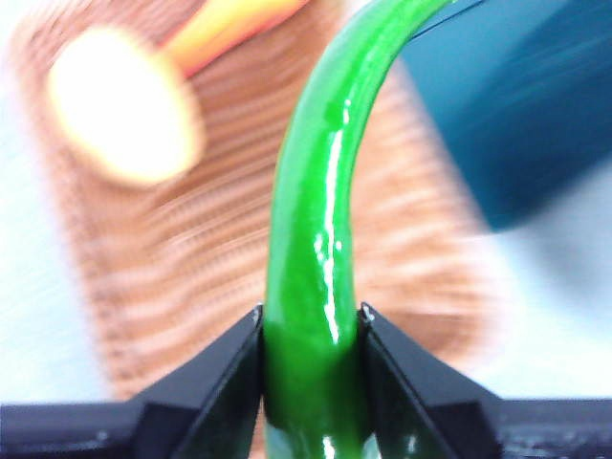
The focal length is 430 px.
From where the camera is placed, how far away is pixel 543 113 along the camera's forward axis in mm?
329

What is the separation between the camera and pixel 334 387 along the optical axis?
4.00 inches

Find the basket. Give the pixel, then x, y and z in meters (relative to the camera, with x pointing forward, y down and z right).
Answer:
[192,249], at (0.289, 0.013, -0.080)

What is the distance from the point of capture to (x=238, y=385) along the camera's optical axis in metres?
0.094

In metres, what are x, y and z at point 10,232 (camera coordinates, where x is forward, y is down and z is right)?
(0.299, 0.002, -0.208)

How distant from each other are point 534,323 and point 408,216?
0.120 m

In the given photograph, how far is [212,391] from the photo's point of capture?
84mm

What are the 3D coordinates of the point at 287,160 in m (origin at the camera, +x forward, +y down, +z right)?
(0.109, -0.018, -0.007)

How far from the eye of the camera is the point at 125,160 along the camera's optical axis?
0.252 meters

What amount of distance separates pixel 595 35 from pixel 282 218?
0.365m

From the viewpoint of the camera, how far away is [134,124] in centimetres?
24.9

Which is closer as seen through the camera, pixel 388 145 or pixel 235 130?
pixel 388 145

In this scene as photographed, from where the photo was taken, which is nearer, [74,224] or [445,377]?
[445,377]

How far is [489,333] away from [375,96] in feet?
0.657

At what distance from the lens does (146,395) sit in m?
0.081

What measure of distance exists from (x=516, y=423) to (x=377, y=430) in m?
0.049

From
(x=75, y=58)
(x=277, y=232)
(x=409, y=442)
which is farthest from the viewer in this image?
(x=75, y=58)

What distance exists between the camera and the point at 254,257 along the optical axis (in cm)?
29.0

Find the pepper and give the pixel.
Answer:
(316, 240)
